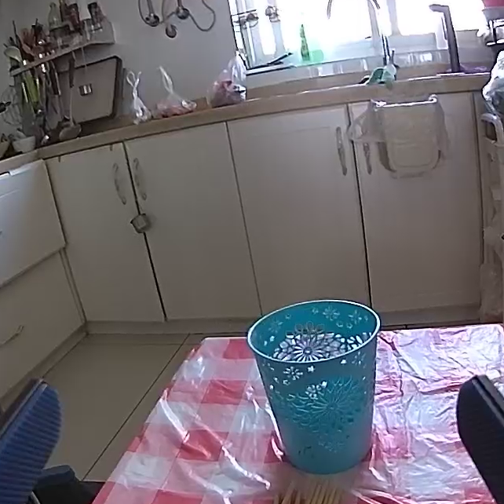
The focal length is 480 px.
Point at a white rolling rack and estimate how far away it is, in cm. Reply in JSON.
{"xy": [500, 154], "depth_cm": 103.3}
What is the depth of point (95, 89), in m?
1.94
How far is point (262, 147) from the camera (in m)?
1.43
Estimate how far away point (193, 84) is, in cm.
193.2
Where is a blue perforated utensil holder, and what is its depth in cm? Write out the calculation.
Pixel: (317, 430)
Edge pixels: (262, 381), (373, 390)
Size in pixels = √((373 - 262)² + (390 - 381)²) = 111 px
Real size ≈ 11.2 cm
Depth = focal length · real size / size in pixels = 480 · 11.2 / 111 = 48.4 cm
